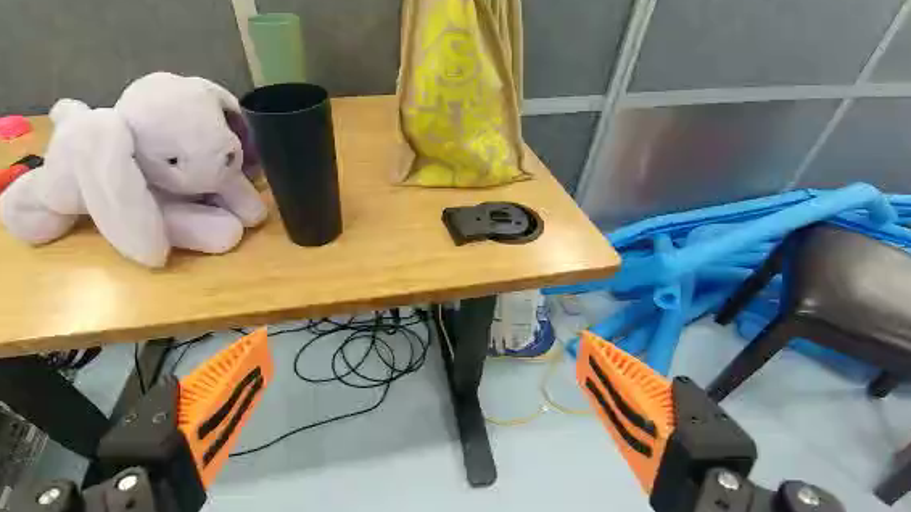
Which one is more in the foreground, the black cup at <293, 166> or the table at <353, 248>? Answer: the black cup
How far away from the viewer does the plush rabbit at <144, 176> sit, in centimetres? Answer: 38.5 centimeters
will need to grip the black cup at <293, 166>, how wide is it
Measure in centimetres. Answer: 7.3 centimeters
Tell me the distance between the camera and the printed bag at <461, 55>. Measure in centimetres. Answer: 42.6 centimeters
